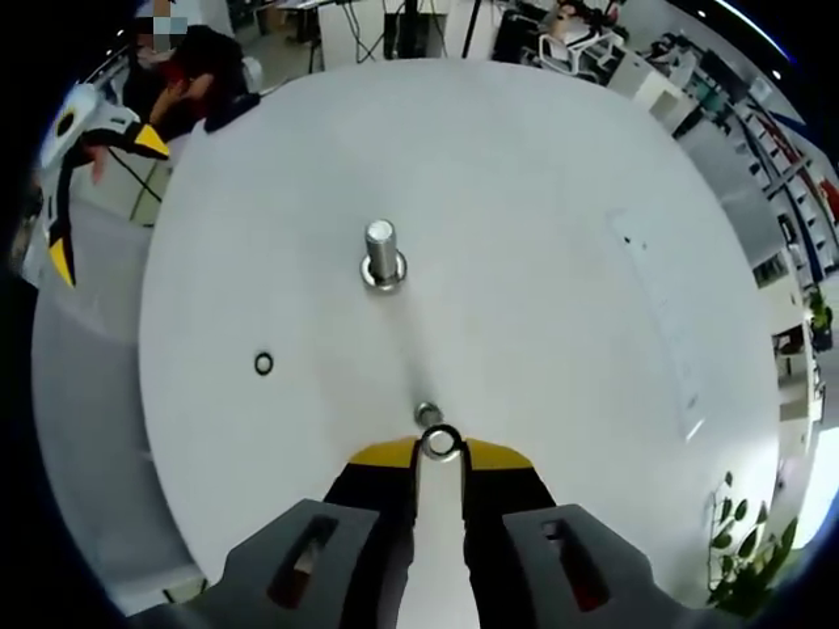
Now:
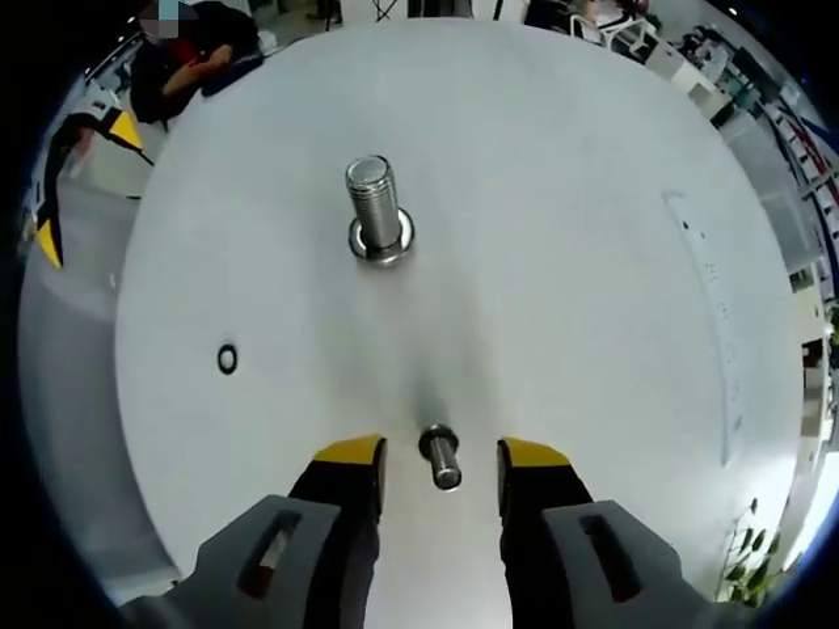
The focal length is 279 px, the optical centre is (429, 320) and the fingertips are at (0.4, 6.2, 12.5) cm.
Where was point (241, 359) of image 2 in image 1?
[275, 365]
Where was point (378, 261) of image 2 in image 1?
[381, 288]
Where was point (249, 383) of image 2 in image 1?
[284, 387]
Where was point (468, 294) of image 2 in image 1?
[448, 309]
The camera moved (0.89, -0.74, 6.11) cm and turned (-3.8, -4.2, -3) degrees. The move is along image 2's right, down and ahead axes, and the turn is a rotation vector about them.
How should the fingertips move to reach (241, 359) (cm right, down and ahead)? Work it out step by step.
In image 1: (275, 365)
Lens distortion: too large to triangulate
Estimated depth ≈ 14.4 cm
Right of the camera ≈ -11.8 cm
Down from the camera ≈ 2.4 cm
From the fingertips = (right, down, depth) - fingertips = (-11.8, 2.4, 14.4) - (0.4, 6.2, 12.5) = (-12.2, -3.8, 1.9) cm
Between the fingers? no
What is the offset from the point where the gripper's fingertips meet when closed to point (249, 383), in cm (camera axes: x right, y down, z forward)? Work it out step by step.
In image 1: (284, 387)
Lens distortion: too large to triangulate
Estimated depth ≈ 14.1 cm
Right of the camera ≈ -11.0 cm
Down from the camera ≈ 3.8 cm
From the fingertips = (right, down, depth) - fingertips = (-11.0, 3.8, 14.1) - (0.4, 6.2, 12.5) = (-11.4, -2.4, 1.6) cm
Between the fingers? no
